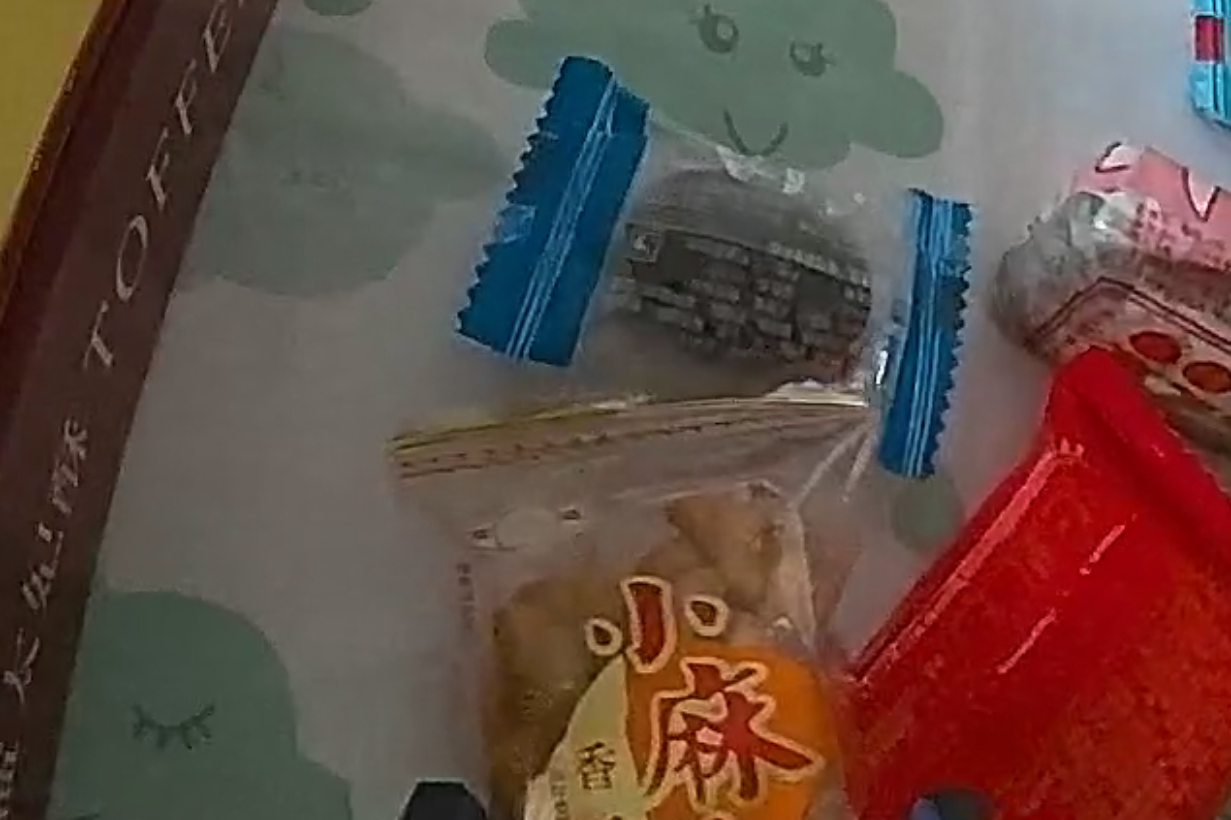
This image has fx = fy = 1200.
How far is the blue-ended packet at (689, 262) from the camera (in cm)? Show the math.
True size ≈ 6.1 cm
Edge pixels: (507, 192), (953, 364)
Size in the image = √((953 − 507)² + (364 − 192)²) = 478 px
Depth = focal length × true size ÷ size in the image = 1200 × 6.1 ÷ 478 = 15.3 cm
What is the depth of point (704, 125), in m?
0.17
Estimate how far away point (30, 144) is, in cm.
14.1
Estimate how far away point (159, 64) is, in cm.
11.1
